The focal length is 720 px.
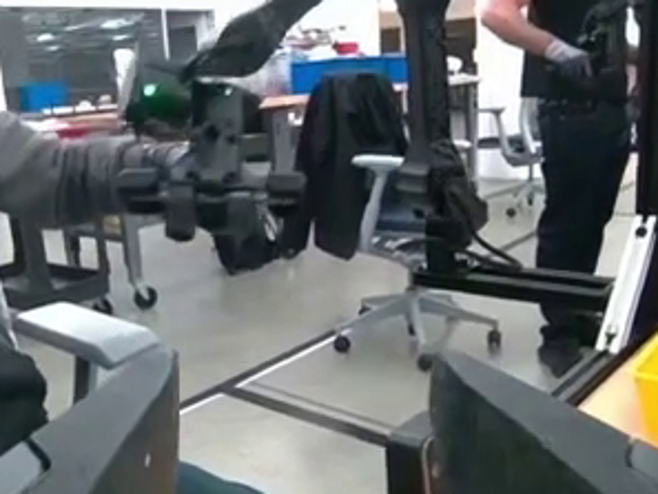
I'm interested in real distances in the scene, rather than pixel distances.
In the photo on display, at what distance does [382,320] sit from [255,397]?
91.4 centimetres

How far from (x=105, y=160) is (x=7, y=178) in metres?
0.100

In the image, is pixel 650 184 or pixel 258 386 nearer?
pixel 650 184

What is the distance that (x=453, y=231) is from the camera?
3.046 feet

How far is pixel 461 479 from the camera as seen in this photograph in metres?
0.096

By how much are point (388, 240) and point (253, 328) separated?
0.864m

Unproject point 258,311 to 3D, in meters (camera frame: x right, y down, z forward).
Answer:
(-0.368, 0.326, 3.630)

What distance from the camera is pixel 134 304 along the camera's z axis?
3.714 meters

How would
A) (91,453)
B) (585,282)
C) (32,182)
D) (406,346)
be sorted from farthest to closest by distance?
1. (406,346)
2. (585,282)
3. (32,182)
4. (91,453)

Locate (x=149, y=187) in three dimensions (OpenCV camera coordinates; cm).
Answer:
(-17.8, -5.9, 69.6)

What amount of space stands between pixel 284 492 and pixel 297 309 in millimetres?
1669

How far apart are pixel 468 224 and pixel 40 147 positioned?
52.2 cm

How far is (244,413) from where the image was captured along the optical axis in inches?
99.51

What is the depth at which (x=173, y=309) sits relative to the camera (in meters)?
3.732

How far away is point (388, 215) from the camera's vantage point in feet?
9.595

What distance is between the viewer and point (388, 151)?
2.952 m

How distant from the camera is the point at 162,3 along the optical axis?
201.82 inches

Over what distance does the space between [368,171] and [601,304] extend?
6.930 feet

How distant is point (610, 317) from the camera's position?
2.372 feet

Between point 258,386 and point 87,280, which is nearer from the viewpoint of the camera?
point 258,386

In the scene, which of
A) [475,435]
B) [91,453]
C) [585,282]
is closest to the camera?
[91,453]

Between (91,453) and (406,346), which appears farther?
(406,346)

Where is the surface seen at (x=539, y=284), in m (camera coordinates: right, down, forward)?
(0.237, 0.043, 0.854)
